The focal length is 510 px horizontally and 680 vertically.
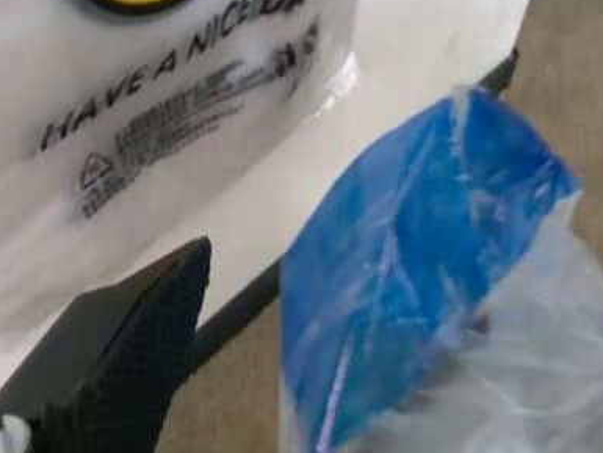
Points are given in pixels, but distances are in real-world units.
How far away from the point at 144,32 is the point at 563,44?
2.581ft

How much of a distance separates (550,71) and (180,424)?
2.285ft

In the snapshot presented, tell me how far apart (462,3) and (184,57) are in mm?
371

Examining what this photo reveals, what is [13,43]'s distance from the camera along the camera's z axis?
0.244 meters

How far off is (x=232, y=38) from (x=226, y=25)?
0.010 meters

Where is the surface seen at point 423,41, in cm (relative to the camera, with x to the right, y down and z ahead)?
(13.4, -15.1, 55.0)

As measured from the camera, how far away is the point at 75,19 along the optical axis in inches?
10.09

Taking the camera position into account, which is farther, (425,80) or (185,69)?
(425,80)

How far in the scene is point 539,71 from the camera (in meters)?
0.812

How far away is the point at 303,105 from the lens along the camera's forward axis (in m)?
0.431

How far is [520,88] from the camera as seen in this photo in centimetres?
79.5

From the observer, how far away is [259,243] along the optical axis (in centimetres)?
54.5

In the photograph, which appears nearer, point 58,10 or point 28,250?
point 58,10

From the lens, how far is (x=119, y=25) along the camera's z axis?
27.4 cm

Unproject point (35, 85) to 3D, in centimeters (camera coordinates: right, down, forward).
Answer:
(-12.5, -5.0, 26.2)

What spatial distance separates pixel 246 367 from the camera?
595 millimetres

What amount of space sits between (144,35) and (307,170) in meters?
0.262

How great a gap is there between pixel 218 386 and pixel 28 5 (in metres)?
0.404

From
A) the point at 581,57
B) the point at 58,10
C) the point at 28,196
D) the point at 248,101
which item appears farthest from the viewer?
the point at 581,57

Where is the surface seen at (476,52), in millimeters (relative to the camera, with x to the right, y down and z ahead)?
(236, -176, 667)

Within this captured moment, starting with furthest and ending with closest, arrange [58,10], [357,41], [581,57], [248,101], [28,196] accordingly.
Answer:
[581,57] → [357,41] → [248,101] → [28,196] → [58,10]

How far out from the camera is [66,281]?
1.151ft

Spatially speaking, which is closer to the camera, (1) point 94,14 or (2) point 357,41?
(1) point 94,14
